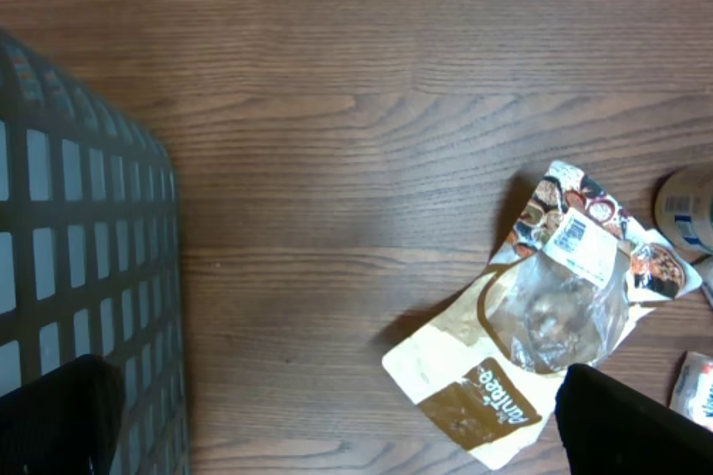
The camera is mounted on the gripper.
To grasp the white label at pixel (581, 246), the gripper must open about 4.9 cm.
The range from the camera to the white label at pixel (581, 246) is 32.1 cm.
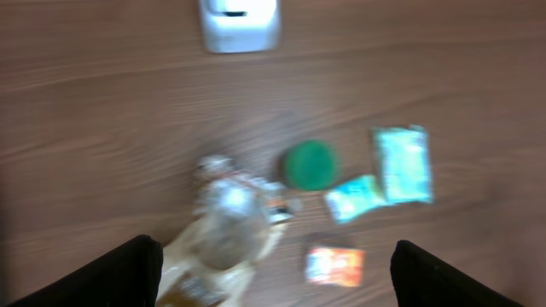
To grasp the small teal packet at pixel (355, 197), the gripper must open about 5.1 cm.
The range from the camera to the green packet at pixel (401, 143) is 43.8 cm.
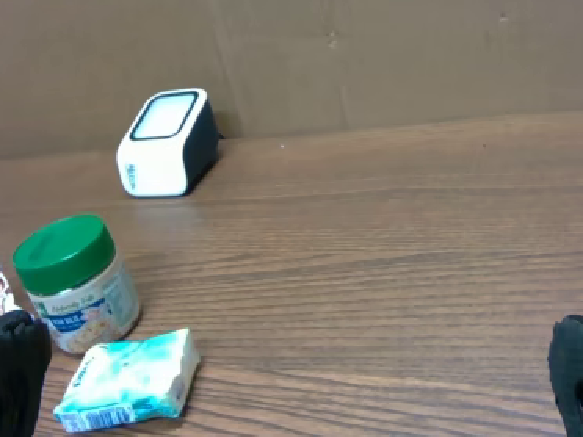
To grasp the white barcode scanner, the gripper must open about 11.1 cm.
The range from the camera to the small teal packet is 30.1 cm.
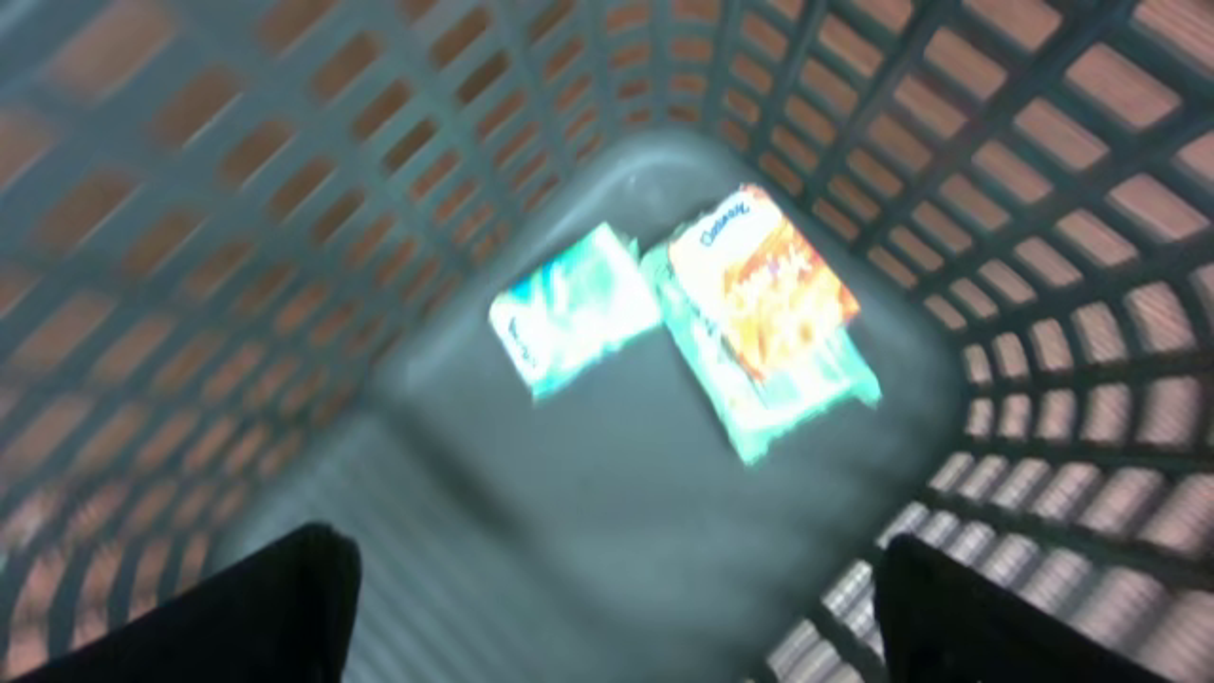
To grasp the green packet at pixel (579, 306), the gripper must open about 5.1 cm.
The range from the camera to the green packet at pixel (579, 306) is 28.5 cm.
